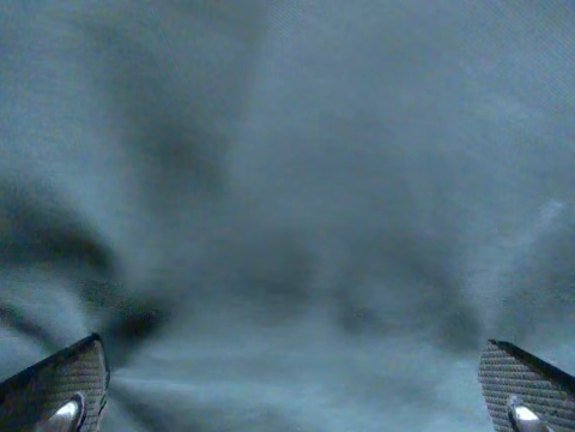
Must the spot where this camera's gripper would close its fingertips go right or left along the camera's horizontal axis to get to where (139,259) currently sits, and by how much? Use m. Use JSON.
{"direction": "left", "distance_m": 0.041}

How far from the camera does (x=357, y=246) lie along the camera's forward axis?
0.095 m

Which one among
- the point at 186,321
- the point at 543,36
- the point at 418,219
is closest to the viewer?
the point at 543,36

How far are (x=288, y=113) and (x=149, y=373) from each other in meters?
0.092

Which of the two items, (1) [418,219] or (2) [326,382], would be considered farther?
(2) [326,382]

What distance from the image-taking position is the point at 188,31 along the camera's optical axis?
0.256ft

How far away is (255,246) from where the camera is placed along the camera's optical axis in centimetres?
9.9

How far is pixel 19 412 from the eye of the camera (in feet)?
0.219

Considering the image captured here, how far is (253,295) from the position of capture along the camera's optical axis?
4.16 inches

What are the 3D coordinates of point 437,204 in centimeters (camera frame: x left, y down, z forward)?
(-3.4, -0.3, 8.7)

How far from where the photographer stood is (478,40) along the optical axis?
0.071 metres

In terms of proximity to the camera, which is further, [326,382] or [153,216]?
[326,382]

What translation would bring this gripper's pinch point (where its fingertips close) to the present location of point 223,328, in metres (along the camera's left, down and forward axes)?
(0.022, -0.002, 0.017)

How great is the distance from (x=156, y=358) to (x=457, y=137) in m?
0.103

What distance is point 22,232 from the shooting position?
3.94 inches

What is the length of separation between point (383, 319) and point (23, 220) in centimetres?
9.6

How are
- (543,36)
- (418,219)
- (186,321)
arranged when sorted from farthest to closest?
(186,321), (418,219), (543,36)

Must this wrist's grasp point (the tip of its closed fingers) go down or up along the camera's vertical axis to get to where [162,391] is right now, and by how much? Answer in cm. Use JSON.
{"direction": "down", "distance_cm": 2.2}

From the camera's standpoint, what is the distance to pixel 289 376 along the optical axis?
0.392ft

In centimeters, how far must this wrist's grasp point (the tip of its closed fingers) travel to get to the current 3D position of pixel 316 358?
2.1

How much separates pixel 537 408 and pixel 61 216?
0.370 ft

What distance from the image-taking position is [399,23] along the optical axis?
2.82 inches

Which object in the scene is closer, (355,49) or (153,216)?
(355,49)

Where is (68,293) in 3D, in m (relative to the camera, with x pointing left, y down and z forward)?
(0.059, 0.021, 0.107)

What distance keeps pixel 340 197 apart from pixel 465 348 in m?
0.056

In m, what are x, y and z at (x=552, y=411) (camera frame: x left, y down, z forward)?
(-0.048, 0.036, 0.069)

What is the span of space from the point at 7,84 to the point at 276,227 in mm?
68
